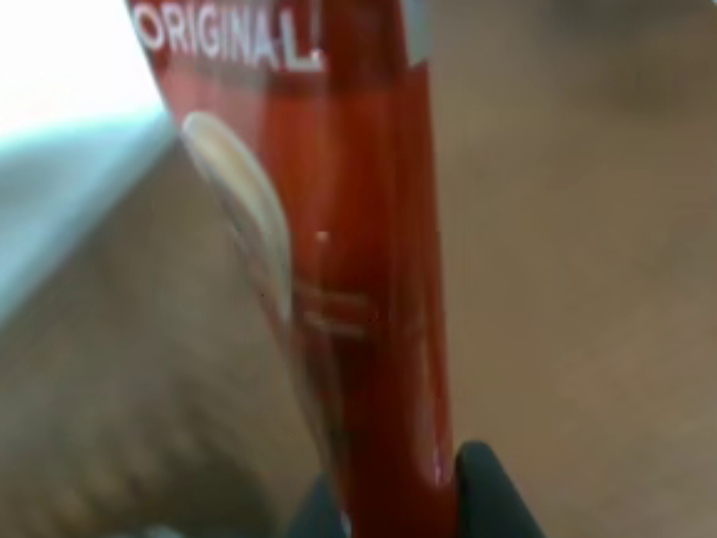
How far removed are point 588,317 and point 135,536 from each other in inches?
11.31

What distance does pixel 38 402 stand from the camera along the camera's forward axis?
0.510 metres

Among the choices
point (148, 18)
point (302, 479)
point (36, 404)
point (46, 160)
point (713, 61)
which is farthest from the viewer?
point (36, 404)

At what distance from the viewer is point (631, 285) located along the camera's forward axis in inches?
11.78

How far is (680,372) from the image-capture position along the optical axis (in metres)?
0.290

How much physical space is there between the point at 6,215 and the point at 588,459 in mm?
339

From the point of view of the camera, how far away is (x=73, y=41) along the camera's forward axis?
359 mm

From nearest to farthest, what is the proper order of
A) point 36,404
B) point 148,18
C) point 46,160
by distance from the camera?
point 148,18, point 46,160, point 36,404

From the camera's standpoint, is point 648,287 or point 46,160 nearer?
point 648,287

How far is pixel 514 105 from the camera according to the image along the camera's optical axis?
0.324 metres

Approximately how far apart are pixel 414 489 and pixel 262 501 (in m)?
0.356

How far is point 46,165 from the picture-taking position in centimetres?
43.7

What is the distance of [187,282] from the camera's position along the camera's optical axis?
1.425 feet

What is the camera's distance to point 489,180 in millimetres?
332

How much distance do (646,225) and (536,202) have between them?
0.044 m

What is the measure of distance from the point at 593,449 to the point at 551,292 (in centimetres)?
6.1

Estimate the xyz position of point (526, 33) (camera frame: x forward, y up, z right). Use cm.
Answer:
(32.0, 9.6, 6.8)

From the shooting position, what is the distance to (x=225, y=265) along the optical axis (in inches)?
16.47

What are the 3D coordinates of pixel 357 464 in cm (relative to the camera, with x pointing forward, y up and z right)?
(6.6, -1.5, 0.0)

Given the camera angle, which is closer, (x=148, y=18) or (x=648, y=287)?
(x=148, y=18)

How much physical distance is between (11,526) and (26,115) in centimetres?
27.6

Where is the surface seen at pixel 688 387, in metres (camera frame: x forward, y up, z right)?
(0.289, -0.042, 0.119)

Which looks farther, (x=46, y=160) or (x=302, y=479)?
(x=46, y=160)
